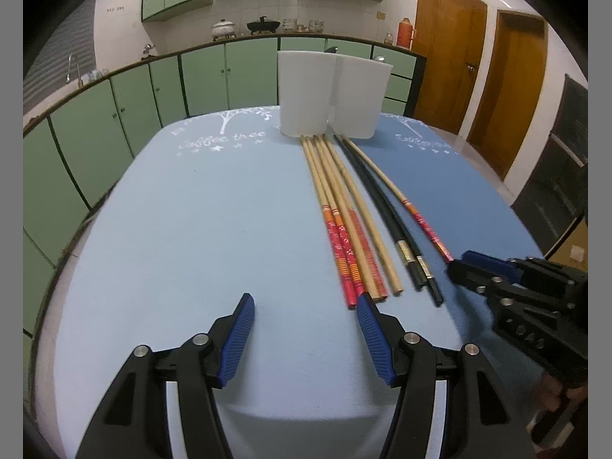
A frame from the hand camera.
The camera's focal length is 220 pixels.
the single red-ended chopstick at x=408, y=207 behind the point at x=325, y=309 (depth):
6 cm
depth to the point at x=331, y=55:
19 cm
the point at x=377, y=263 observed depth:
15 cm
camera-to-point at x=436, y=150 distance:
30 cm
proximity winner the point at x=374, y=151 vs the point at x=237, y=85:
the point at x=374, y=151
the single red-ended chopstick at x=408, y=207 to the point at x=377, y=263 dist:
8 cm
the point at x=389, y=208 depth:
19 cm
